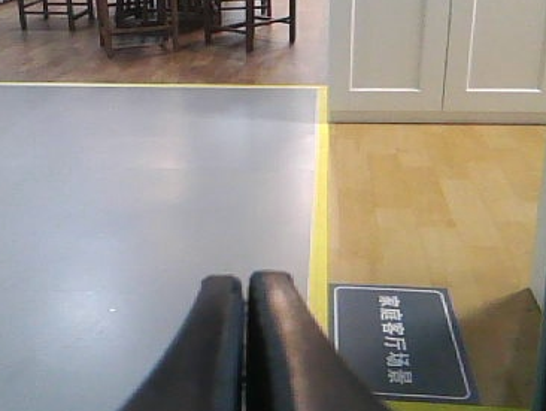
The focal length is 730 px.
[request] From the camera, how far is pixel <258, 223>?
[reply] 2.27m
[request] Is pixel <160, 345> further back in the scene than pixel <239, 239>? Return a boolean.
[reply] false
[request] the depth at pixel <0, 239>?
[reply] 2.23m
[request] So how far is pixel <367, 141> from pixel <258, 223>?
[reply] 0.79m
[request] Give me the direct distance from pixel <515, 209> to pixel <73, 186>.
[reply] 1.46m
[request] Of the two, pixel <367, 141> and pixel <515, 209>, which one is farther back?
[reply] pixel <367, 141>
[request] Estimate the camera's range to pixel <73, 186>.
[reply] 2.56m
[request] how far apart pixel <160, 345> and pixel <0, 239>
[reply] 0.79m
